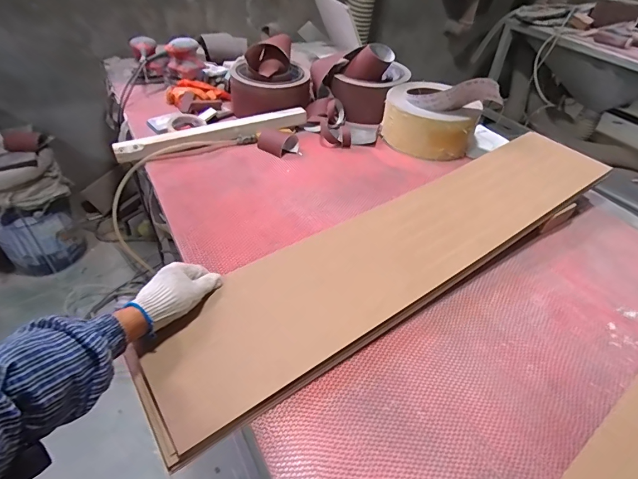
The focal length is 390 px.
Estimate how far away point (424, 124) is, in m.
1.01
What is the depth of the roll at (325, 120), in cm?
109.3
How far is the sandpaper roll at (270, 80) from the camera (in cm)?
117.2
